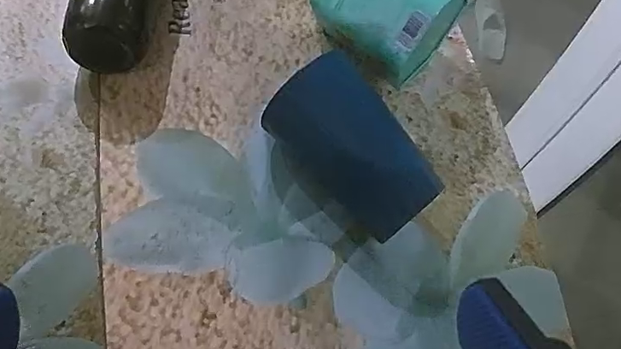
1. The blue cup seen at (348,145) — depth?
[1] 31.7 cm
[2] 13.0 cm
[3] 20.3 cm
[1] 31.7 cm
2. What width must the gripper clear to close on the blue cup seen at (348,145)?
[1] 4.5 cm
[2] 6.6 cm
[2] 6.6 cm
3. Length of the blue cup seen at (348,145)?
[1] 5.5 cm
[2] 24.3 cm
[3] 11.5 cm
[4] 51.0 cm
[3] 11.5 cm
